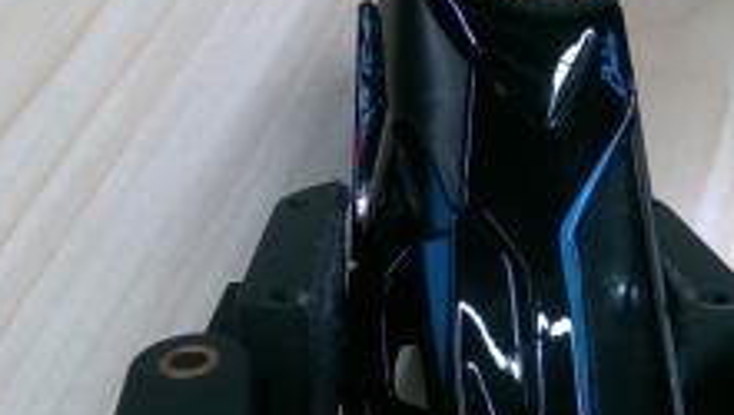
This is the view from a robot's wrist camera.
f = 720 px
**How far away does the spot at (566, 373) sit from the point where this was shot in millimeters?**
68 mm

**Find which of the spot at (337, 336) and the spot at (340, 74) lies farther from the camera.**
The spot at (340, 74)

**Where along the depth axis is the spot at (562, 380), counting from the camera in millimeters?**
68 mm

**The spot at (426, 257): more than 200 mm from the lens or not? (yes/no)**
No

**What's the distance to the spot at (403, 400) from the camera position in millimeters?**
75 mm

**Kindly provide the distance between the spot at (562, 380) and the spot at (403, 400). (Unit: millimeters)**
17 mm

